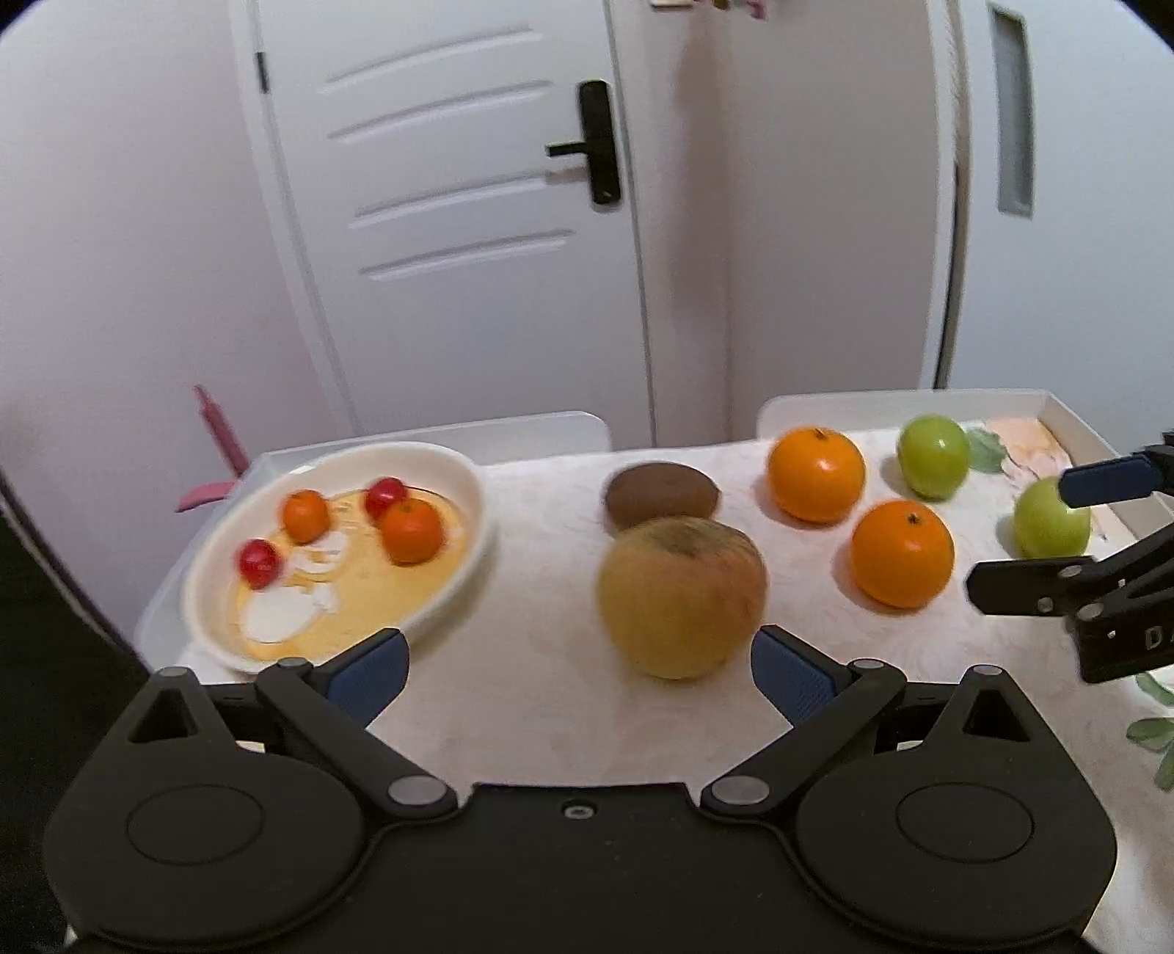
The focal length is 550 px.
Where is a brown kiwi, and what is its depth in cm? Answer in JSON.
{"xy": [660, 496], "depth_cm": 29.3}
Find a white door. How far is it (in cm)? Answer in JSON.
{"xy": [454, 183], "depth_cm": 97.5}
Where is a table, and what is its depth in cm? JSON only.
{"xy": [557, 430], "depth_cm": 36.5}
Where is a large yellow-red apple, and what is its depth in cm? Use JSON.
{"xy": [682, 594], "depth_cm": 19.8}
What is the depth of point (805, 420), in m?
0.35
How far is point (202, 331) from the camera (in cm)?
80.3
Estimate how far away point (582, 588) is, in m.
0.28
